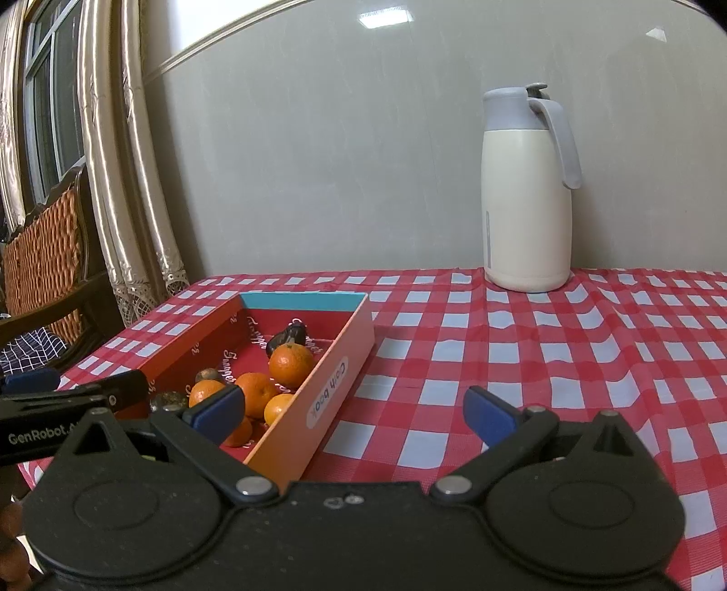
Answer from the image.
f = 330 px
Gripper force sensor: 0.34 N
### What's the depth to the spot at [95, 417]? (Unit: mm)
70

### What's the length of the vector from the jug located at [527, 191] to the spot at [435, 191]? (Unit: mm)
193

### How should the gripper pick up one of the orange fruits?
Close the fingers gently around its middle so that it is held without being squashed.

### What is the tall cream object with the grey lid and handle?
A thermos jug

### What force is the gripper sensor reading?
0.34 N

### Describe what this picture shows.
A black gripper is in front of a table with a red and white checked cloth, which holds an open box of orange fruit and a cream thermos jug, with a wooden chair and curtains to the left.

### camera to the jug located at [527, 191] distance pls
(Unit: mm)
350

